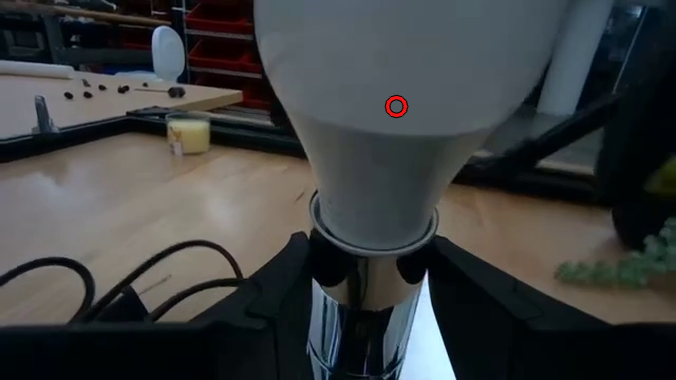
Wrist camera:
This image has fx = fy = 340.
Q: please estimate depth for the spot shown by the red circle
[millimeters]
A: Approximately 63 mm
